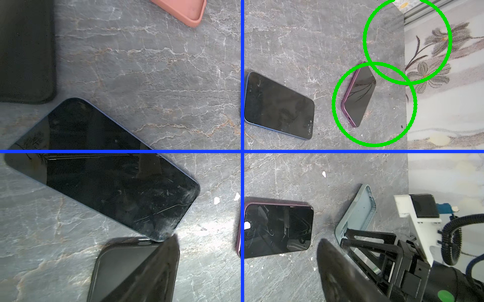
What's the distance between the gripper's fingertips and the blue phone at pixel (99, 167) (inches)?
6.1 in
